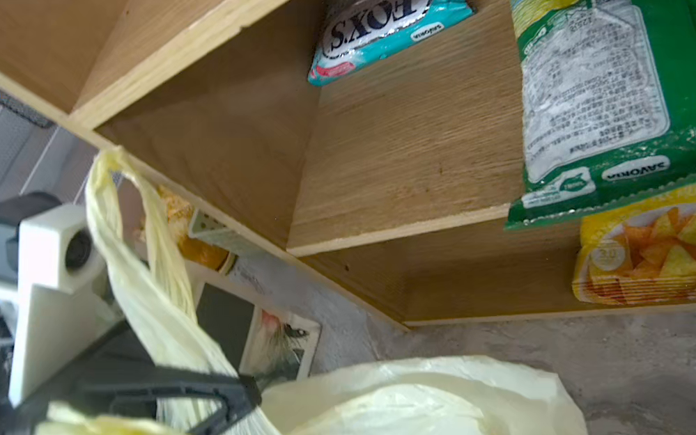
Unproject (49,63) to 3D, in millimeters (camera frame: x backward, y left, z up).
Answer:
(-226, 143, 70)

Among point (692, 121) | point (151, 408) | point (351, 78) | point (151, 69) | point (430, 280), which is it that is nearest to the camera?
point (692, 121)

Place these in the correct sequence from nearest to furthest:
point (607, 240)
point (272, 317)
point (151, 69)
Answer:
1. point (151, 69)
2. point (607, 240)
3. point (272, 317)

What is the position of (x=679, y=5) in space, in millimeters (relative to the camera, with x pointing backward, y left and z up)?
(-176, -127, 76)

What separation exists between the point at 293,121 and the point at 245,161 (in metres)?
0.060

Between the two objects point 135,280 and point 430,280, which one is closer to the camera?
point 135,280

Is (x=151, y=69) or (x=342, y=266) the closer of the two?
(x=151, y=69)

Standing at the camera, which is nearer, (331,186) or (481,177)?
(481,177)

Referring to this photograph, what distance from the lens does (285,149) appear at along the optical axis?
1.121 ft

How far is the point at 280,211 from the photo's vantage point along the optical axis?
32.9 centimetres

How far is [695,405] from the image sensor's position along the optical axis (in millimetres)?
287

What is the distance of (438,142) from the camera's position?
27.9cm

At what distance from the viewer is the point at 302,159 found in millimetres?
353

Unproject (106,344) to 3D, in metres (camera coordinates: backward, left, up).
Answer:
(-0.246, 0.126, -0.062)

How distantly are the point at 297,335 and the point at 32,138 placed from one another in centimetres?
48.6

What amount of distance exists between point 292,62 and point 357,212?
13.6 centimetres

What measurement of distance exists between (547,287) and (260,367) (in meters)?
0.271

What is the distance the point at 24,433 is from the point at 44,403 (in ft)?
0.047

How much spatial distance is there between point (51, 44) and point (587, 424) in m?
0.385

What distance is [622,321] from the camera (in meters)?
0.333

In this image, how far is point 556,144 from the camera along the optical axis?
0.630 feet

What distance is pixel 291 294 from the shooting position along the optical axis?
0.572 m

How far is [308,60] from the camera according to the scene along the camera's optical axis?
0.379 m
